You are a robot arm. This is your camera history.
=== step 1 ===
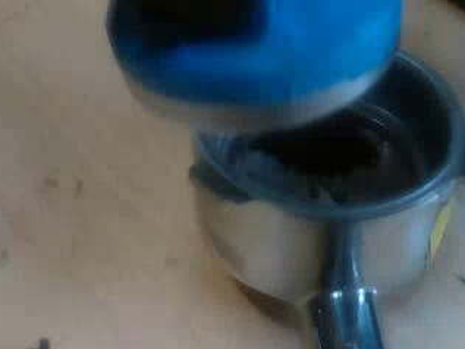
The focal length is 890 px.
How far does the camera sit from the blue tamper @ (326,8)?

5.7in

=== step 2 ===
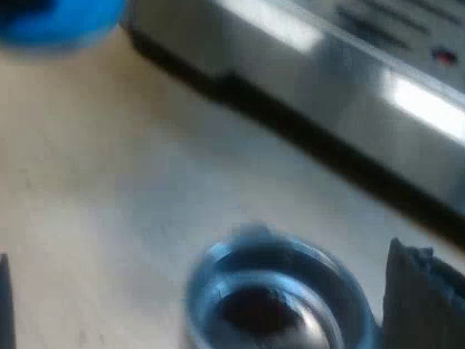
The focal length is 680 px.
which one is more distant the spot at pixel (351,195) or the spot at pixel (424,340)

The spot at pixel (351,195)

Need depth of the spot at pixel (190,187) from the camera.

11.6in

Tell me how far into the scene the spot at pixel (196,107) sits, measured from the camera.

13.0in

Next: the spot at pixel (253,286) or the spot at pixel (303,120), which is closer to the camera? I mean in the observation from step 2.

The spot at pixel (253,286)

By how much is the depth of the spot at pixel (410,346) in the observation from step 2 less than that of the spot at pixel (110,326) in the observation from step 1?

3.9in

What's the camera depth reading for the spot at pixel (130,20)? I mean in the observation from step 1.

5.9in

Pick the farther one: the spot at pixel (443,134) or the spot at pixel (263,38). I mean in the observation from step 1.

The spot at pixel (443,134)

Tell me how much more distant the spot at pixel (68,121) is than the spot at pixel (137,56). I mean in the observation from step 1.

3.7in

